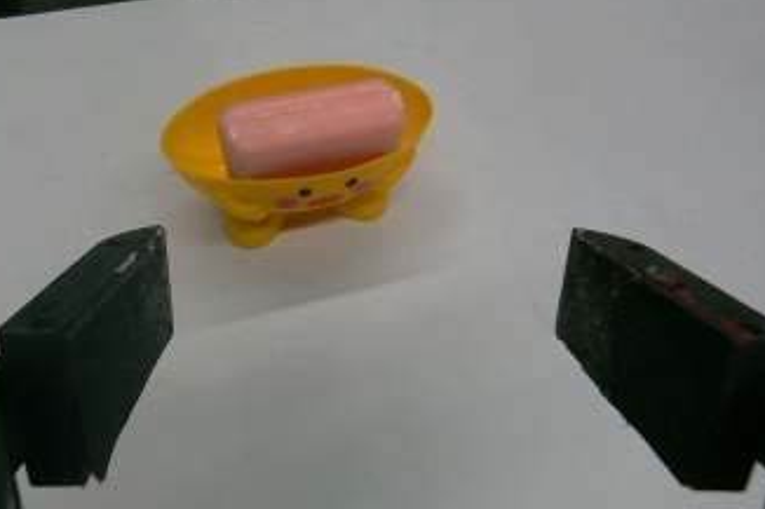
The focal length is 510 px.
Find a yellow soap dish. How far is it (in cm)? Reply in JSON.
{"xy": [256, 195], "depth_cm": 21.5}
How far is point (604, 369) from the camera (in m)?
0.084
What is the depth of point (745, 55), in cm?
37.9
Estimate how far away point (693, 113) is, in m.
0.335
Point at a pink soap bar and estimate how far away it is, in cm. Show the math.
Pixel: (313, 125)
Opposite edges: (221, 147), (404, 115)
Apparent size = sqrt((404 - 221)**2 + (147 - 115)**2) = 186 px
Real size ~ 7.5 cm
Depth = focal length * real size / apparent size = 510 * 7.5 / 186 = 20.6 cm
